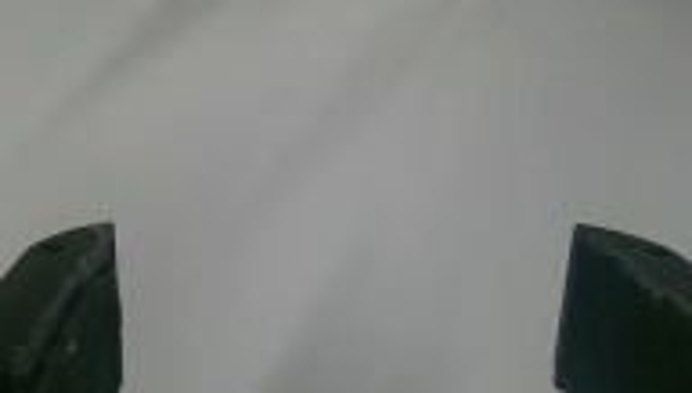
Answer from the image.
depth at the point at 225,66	24.5cm
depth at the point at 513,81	25.8cm
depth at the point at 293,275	20.5cm
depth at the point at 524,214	22.9cm
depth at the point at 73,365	7.9cm
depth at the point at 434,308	20.7cm
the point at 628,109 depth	25.9cm
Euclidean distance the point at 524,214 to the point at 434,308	4.3cm
